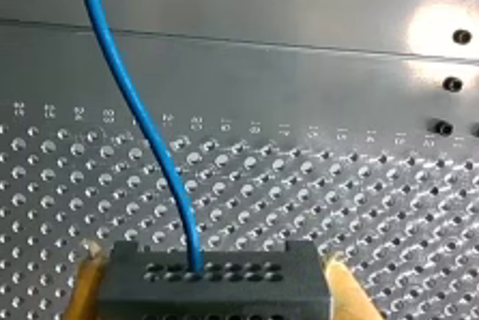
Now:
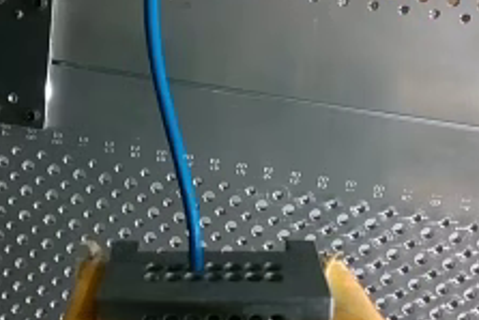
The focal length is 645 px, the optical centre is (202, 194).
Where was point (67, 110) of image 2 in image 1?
out of view
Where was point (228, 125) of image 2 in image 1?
[28, 64]
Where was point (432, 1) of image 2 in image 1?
out of view
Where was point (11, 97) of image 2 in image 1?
out of view
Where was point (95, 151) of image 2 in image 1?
out of view
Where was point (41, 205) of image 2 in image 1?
out of view
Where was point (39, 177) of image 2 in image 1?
out of view
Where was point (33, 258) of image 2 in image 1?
out of view
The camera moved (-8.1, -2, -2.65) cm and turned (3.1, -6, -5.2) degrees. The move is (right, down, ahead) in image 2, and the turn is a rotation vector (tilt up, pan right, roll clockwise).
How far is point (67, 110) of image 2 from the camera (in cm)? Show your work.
In image 1: out of view, so can't triangulate
Estimated depth ≈ 47.6 cm
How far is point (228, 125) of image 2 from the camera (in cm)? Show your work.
In image 1: (28, 64)
Lens distortion: small
Without the rotation = (28, 64) rotated by (-3.1, 6, 5.2) degrees = (110, 91)
Parallax in x = 110 − 228 = -118 px
Pixels from centre = 110 − 202 = -92 px
Depth = (focal length × move right − pixels from centre × move ahead) / parallax = (645 × (-8.1) − (-92) × (-2.65)) / (-118) = (-5224.5 − 243.8) / (-118) = -5468.3 / (-118) = 46.3 cm
